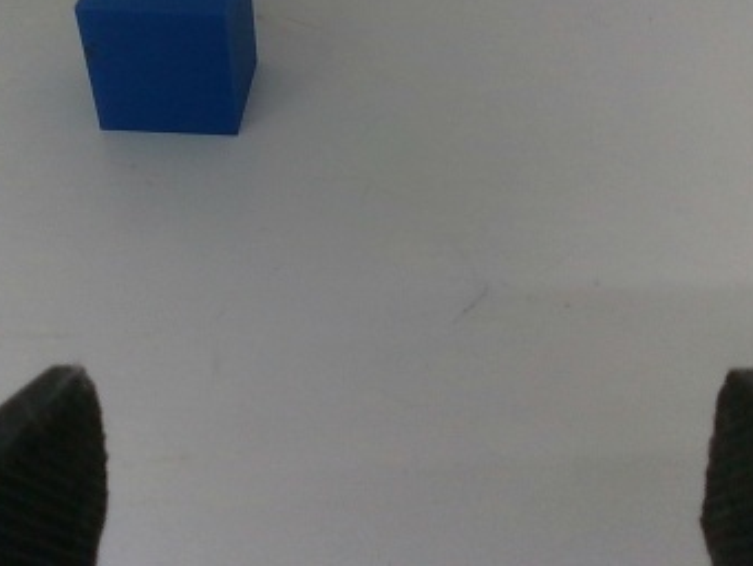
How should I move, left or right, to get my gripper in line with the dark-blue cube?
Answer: Left
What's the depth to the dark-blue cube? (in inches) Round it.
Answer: About 13 in
